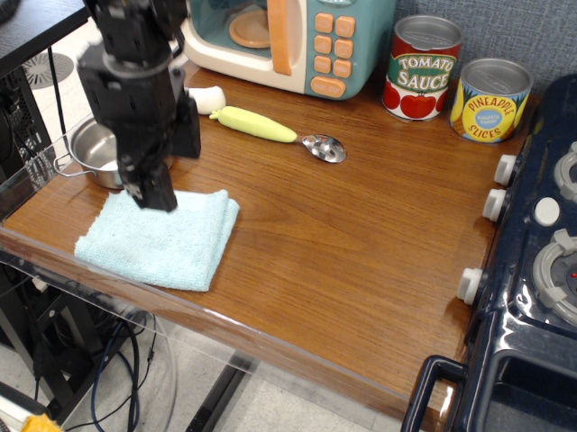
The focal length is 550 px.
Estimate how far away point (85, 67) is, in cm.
32.5
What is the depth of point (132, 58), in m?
0.318
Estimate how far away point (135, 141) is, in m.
0.343
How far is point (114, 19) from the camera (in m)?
0.300
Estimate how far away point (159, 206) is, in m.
0.382
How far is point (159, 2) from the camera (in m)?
0.296
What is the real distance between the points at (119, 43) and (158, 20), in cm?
3.0
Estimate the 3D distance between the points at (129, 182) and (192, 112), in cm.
7.9
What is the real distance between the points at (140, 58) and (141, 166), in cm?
6.7
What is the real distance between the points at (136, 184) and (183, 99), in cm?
8.4
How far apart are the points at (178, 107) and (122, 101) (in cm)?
6.0
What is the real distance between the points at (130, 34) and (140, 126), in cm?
6.5
